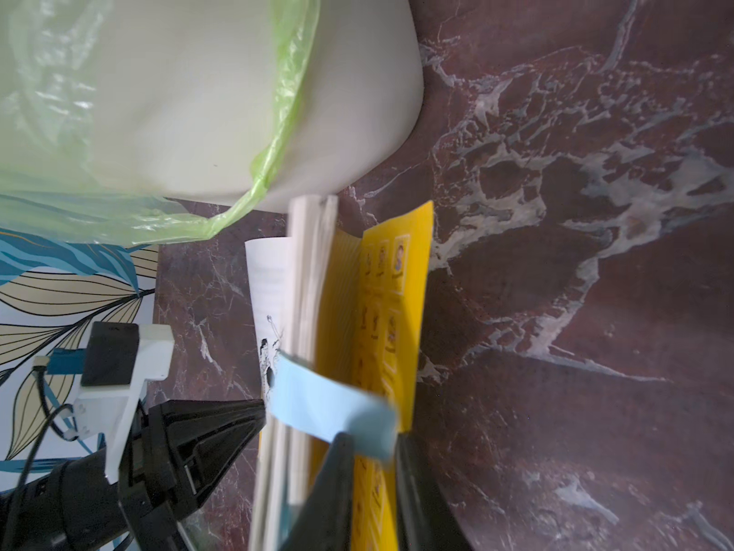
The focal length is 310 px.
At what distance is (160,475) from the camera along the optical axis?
0.210 metres

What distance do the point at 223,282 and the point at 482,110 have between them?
34.9 centimetres

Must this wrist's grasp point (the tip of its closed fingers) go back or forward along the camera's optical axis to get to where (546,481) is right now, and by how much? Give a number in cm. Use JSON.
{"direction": "forward", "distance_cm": 6.5}

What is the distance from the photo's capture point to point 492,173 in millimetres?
183

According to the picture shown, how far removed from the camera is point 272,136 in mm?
148

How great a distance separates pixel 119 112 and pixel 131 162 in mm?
32

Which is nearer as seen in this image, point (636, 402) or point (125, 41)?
point (125, 41)

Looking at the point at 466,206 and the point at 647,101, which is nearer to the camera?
the point at 647,101

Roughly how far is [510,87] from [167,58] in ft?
0.561

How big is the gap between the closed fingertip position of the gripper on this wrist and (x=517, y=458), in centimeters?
11.9

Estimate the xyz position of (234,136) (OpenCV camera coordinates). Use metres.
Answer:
(-0.063, -0.062, 0.149)

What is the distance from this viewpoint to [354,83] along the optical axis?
0.156m

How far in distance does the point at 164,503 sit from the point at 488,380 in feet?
0.737

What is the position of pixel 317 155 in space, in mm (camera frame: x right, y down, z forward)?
(-30, -69, 189)

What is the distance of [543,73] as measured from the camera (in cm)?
16.6

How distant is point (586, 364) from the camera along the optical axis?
5.94 inches

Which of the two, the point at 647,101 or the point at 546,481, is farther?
the point at 546,481

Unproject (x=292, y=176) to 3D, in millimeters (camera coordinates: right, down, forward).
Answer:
(-49, -61, 202)

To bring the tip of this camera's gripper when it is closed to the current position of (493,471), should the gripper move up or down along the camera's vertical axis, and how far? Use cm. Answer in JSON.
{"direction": "down", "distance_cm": 5.7}

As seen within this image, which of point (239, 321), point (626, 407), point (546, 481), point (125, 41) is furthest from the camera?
point (239, 321)

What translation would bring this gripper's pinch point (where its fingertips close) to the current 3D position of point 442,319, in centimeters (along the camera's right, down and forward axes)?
(4.7, -2.3, 10.6)

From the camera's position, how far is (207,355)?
425 mm

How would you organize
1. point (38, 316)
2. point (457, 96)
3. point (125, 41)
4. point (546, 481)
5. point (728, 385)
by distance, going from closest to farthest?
point (125, 41), point (728, 385), point (546, 481), point (457, 96), point (38, 316)

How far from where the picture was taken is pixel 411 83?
190 millimetres

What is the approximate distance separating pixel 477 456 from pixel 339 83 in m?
0.207

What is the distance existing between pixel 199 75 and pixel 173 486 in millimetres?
247

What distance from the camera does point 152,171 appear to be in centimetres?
15.4
